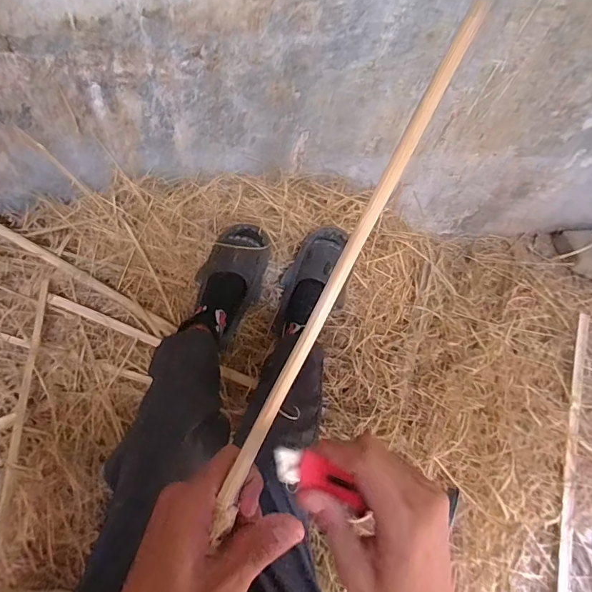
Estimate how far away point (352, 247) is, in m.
0.277
